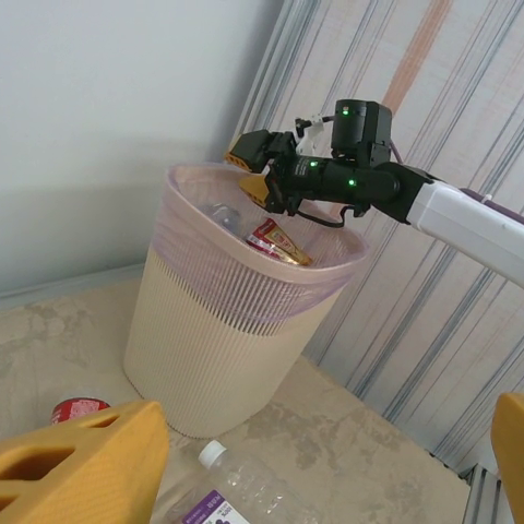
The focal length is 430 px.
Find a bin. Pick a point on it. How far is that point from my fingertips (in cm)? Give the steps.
Where the fingertips would meet: pixel (325, 414), depth ≈ 9.4 cm
Bin: pixel (228, 316), depth ≈ 47.8 cm
Forward = object depth - fingertip depth = 47.8 - 9.4 = 38.4 cm
Right of the fingertips ≈ -10.5 cm
Down from the fingertips ≈ 2.9 cm
Straight-line distance = √(forward² + right² + down²) = √(38.4² + (-10.5)² + 2.9²) = 39.9 cm
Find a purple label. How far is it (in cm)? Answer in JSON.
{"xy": [213, 501], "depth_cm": 46.3}
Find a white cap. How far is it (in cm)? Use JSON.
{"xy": [213, 450], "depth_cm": 51.7}
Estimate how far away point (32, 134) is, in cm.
61.3
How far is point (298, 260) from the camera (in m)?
0.59
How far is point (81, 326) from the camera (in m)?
0.65
